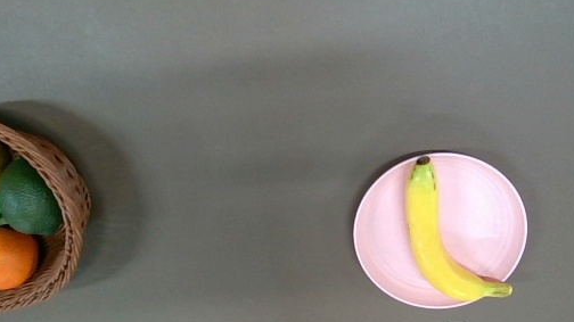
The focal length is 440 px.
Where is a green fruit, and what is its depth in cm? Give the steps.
Position in the image: (27, 203)
Endpoints: (4, 170), (48, 235)
Size in the image = √((48 − 4)² + (235 − 170)²) = 78 px
Physical size ≈ 8.5 cm
Distance from the camera = focal length × physical size / size in the image = 440 × 8.5 / 78 = 47.9 cm
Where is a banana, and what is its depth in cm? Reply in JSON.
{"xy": [448, 277], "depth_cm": 52.1}
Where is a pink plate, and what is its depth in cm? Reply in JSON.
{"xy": [483, 221], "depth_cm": 52.4}
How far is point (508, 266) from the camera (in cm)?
53.2
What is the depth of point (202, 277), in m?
0.580
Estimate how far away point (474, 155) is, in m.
0.504
